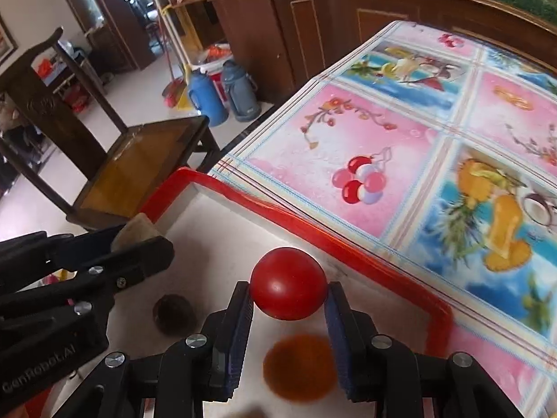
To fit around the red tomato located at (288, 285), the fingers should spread 32 mm.
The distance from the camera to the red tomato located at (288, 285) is 105 mm.
